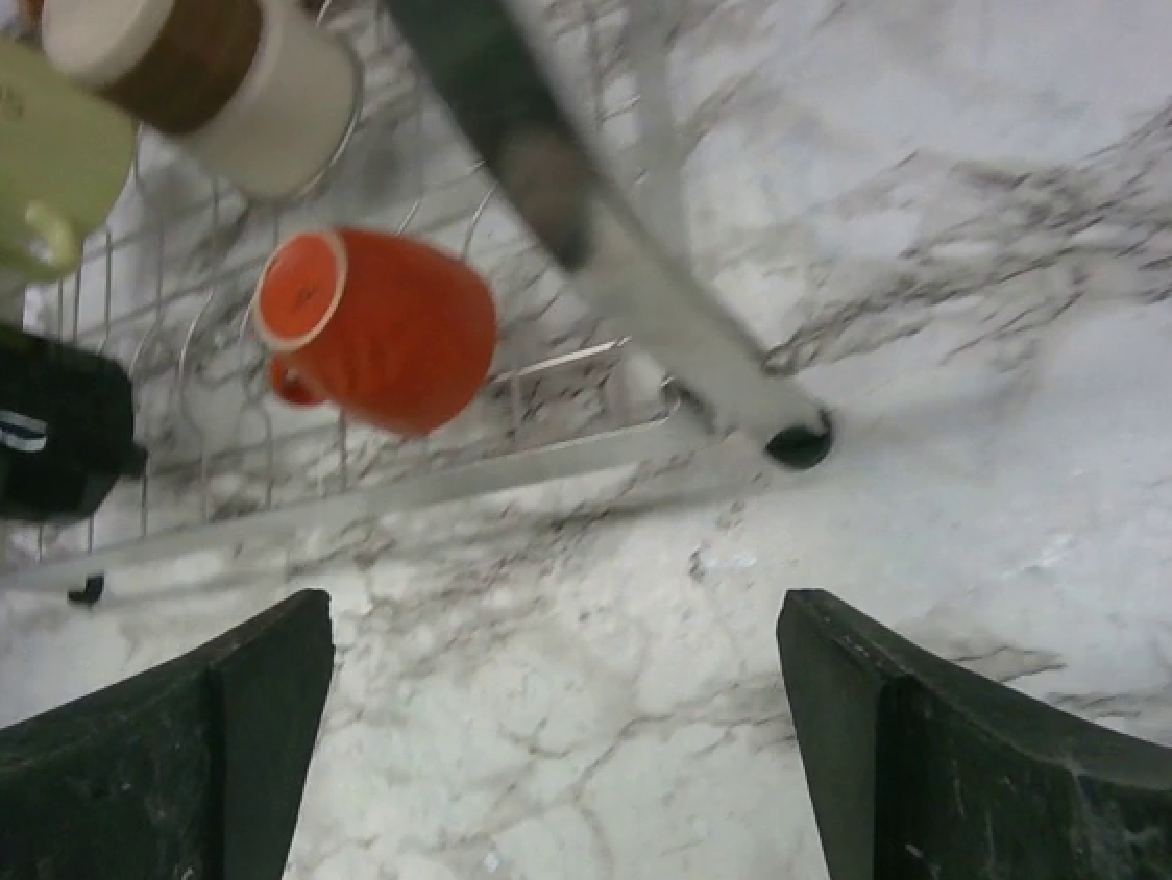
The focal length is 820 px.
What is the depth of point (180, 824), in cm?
9.3
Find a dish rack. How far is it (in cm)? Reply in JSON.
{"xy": [578, 397], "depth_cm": 31.1}
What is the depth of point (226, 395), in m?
0.408
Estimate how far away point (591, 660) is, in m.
0.291
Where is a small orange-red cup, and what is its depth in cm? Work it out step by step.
Location: (374, 324)
Edges: (254, 294), (491, 361)
Apparent size = √((491 − 254)² + (361 − 294)²) = 246 px
True size ≈ 7.3 cm
Distance from the camera = focal length × true size ÷ apparent size = 820 × 7.3 ÷ 246 = 24.3 cm
